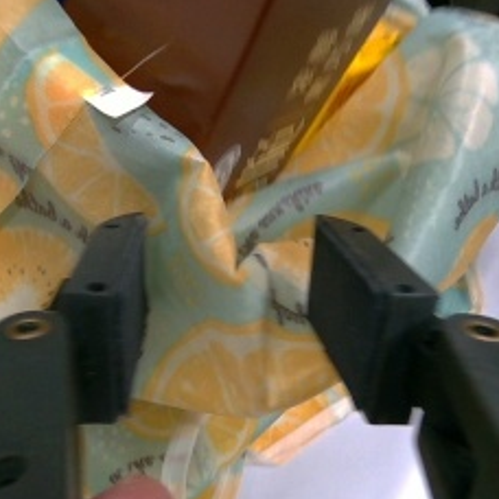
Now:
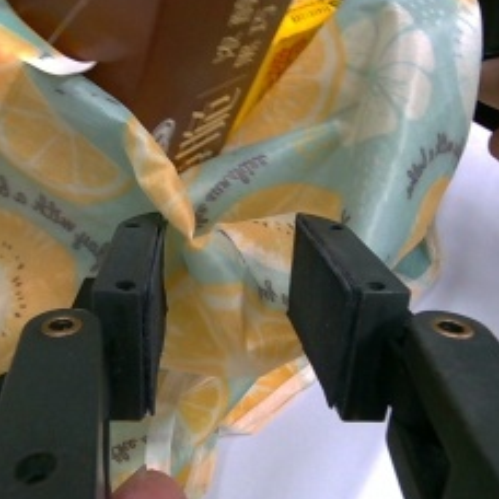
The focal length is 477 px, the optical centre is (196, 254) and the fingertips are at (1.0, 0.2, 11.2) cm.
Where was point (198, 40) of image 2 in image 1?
[277, 75]
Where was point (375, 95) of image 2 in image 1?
[434, 121]
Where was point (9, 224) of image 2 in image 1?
[50, 249]
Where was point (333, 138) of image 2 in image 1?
[393, 170]
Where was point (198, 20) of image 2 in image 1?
[280, 57]
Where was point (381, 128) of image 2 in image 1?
[437, 152]
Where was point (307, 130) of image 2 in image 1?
[366, 160]
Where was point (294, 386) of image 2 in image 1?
[324, 420]
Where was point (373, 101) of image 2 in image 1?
[431, 127]
